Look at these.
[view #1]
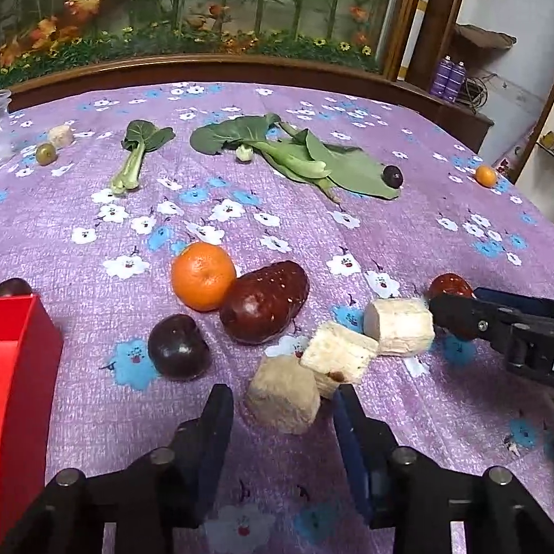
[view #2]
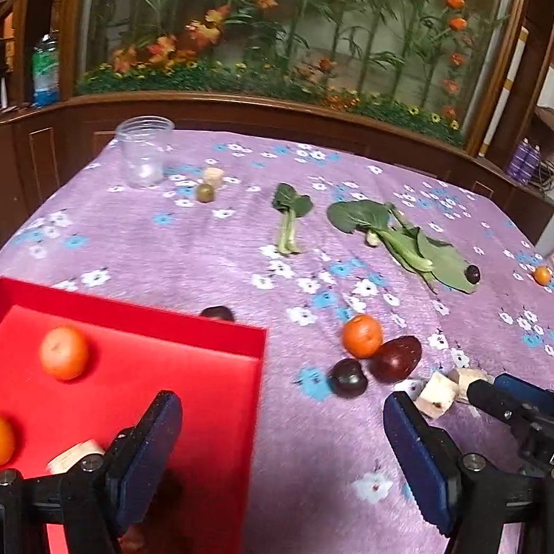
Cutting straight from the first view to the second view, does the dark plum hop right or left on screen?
right
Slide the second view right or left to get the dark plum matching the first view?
left
